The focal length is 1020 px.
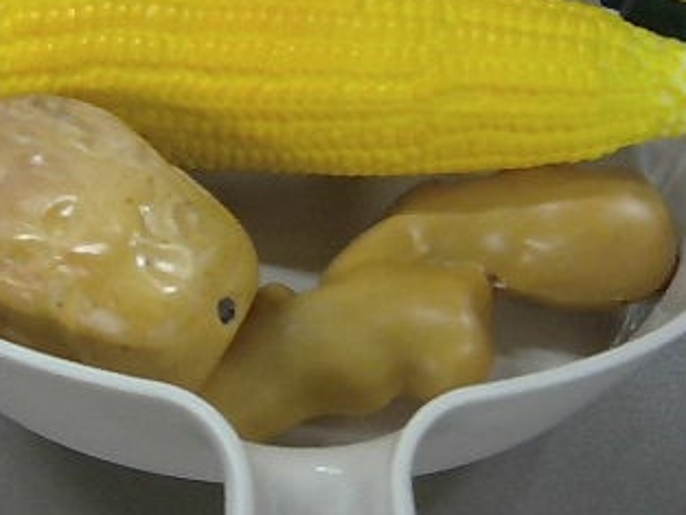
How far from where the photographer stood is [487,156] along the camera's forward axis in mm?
238

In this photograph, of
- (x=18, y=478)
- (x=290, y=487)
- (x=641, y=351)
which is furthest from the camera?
(x=18, y=478)

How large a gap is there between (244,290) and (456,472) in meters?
0.10

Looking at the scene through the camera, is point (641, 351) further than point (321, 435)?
No

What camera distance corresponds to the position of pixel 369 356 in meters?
0.22

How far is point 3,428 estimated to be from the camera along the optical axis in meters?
0.26

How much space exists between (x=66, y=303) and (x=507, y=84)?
10.6 cm

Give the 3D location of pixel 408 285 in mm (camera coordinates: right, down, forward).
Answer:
(14, 6, 226)

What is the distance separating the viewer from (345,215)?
274 millimetres

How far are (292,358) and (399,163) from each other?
55mm

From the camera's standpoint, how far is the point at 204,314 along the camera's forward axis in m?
0.20

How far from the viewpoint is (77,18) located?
0.759 feet

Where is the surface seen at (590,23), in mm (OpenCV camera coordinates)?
(55, -52, 232)

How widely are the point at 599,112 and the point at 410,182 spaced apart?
0.06 meters

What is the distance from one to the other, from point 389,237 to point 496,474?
0.261 ft

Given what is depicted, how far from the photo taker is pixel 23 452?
259 millimetres

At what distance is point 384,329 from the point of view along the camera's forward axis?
22.1 cm

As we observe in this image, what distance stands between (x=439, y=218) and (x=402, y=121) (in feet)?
0.08

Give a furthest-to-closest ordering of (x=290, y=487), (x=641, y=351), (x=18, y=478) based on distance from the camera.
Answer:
(x=18, y=478) → (x=641, y=351) → (x=290, y=487)

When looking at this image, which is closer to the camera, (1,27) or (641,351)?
(641,351)

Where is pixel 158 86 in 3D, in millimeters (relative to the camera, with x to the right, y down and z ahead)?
(-42, -39, 231)

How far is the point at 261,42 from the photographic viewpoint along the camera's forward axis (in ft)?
0.76

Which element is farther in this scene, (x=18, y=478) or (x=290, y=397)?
(x=18, y=478)
